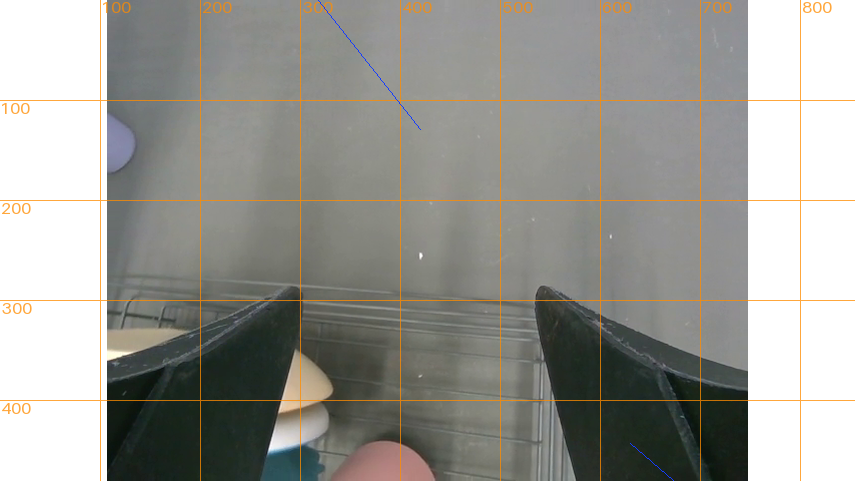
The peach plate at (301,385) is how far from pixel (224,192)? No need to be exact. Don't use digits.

Two hundred sixty-seven millimetres

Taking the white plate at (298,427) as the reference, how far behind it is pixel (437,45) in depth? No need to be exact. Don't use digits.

One hundred eighty-seven millimetres

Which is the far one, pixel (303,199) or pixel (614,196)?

Pixel (303,199)

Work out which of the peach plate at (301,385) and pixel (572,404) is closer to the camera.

Pixel (572,404)

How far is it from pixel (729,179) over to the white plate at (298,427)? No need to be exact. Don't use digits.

Three hundred eighty-seven millimetres

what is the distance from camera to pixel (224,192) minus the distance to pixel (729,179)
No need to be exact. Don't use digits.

Eighty-six millimetres

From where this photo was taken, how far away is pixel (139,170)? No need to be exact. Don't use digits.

Four hundred forty-seven millimetres

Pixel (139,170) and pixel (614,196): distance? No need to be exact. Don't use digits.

Five hundred nine millimetres

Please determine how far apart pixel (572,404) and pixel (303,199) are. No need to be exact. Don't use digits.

Three hundred forty-six millimetres

